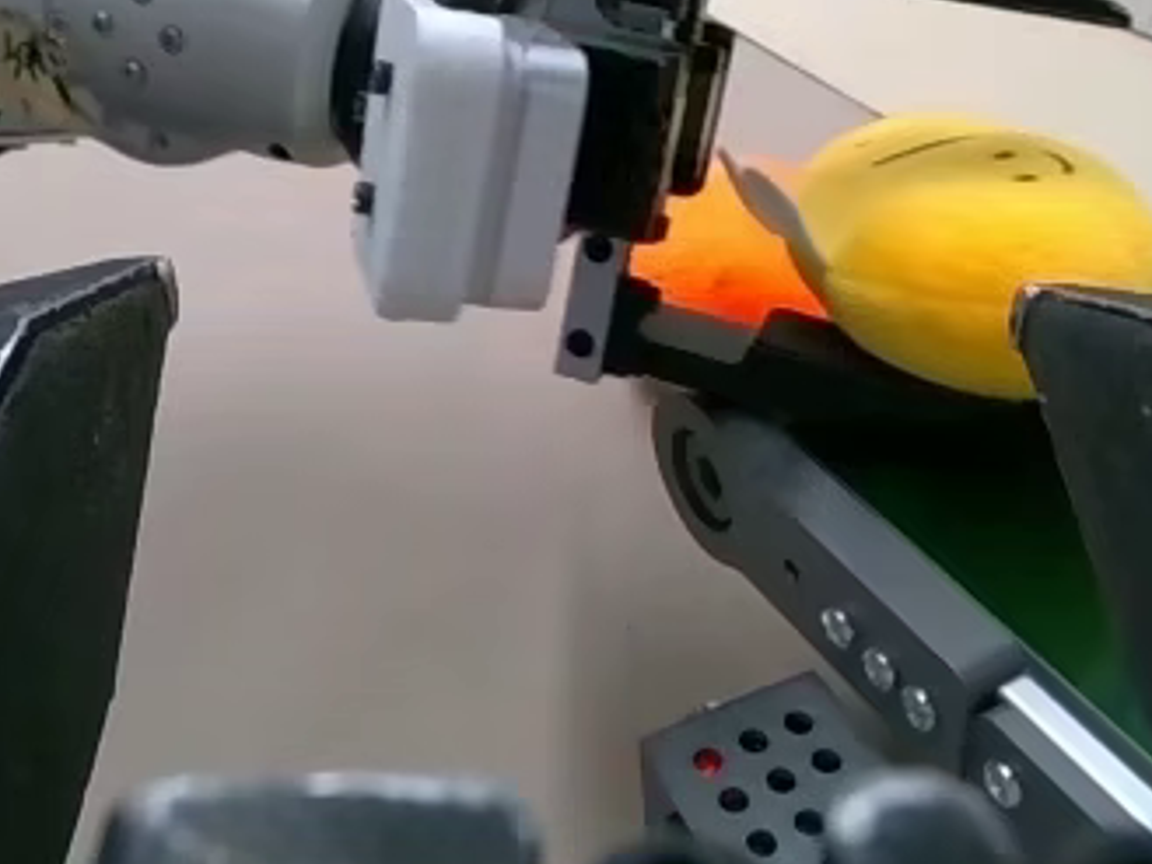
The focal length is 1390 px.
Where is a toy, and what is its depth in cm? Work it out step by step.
Pixel: (919, 222)
Edge pixels: (832, 311), (1079, 151)
Span in pixels = sqrt((1079 - 832)^2 + (311 - 151)^2) = 294 px
Actual span ≈ 5.9 cm
Depth = focal length * actual span / span in pixels = 1390 * 5.9 / 294 = 27.9 cm
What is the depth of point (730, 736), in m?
0.255
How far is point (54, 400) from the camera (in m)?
0.075
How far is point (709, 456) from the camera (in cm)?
27.9
